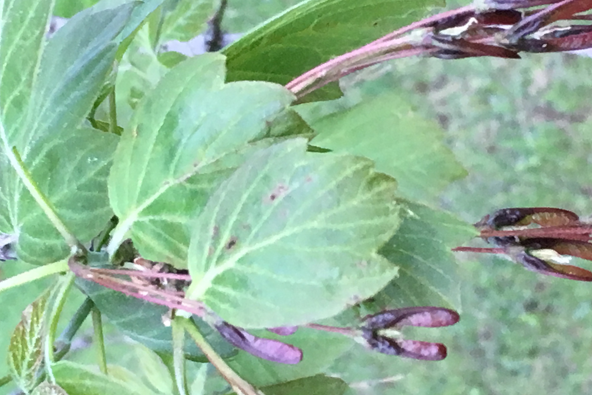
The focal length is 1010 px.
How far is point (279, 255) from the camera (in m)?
0.199
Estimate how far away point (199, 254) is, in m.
0.206
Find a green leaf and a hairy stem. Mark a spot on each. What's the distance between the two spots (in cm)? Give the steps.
Green leaf: pixel (328, 29), depth ≈ 24.5 cm
Hairy stem: pixel (54, 320), depth ≈ 23.6 cm
Difference across the image ≈ 9.4 cm
Depth difference = 24.5 - 23.6 = 0.9 cm
Total distance = √(difference across the image² + depth difference²) = √(9.4² + 0.9²) = 9.4 cm
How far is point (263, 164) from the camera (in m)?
0.199
